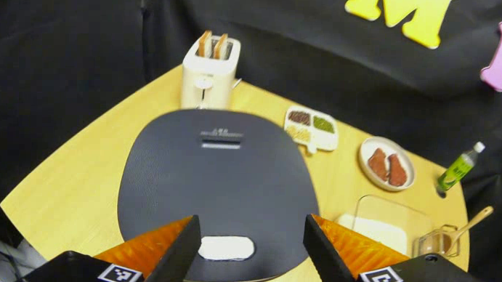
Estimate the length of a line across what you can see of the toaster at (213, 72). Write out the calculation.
Actual span ≈ 11.8 cm
Endpoints: (183, 71), (235, 74)
Span in pixels = √((235 − 183)² + (74 − 71)²) = 52 px
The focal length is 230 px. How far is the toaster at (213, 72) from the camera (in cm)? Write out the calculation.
Distance from the camera = focal length × actual span ÷ span in pixels = 230 × 11.8 ÷ 52 = 52.2 cm
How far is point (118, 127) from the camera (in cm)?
47.4
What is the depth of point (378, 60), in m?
0.697
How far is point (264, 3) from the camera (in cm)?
69.6
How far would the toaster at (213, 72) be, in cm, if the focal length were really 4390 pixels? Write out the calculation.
Distance from the camera = focal length × actual span ÷ span in pixels = 4390 × 11.8 ÷ 52 = 996.2 cm
